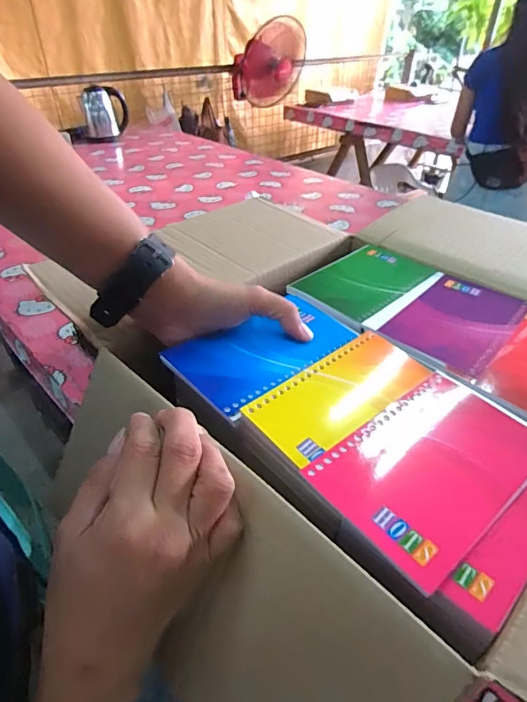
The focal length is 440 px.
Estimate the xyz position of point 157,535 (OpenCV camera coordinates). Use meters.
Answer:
(-0.049, 0.085, 0.200)

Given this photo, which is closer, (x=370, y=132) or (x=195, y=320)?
(x=195, y=320)

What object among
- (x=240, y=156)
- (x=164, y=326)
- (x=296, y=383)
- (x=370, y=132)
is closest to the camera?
(x=296, y=383)

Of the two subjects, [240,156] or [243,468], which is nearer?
[243,468]

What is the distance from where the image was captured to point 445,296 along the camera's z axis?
1.262ft

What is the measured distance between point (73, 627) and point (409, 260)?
39.9cm

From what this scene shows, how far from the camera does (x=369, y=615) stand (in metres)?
0.192

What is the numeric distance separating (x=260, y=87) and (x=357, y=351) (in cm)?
263.1

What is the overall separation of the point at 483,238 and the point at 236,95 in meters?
2.516

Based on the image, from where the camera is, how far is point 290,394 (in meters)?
0.280

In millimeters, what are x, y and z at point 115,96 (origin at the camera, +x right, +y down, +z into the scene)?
(-653, -1125, 1929)

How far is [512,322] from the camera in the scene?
1.166 ft

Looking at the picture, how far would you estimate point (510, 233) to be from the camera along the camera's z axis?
455mm

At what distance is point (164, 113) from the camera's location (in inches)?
91.22

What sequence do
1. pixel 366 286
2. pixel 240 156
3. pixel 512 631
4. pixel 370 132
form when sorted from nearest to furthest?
pixel 512 631
pixel 366 286
pixel 240 156
pixel 370 132

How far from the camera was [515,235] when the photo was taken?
0.453 metres

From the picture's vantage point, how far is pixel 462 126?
1.870 metres

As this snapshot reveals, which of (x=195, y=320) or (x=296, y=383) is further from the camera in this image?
(x=195, y=320)

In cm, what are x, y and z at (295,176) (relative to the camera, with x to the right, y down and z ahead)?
(12.0, -64.8, 161.7)

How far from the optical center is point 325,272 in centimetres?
41.2

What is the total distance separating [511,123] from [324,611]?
6.785ft

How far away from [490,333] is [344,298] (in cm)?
11.8

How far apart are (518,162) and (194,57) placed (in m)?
1.799
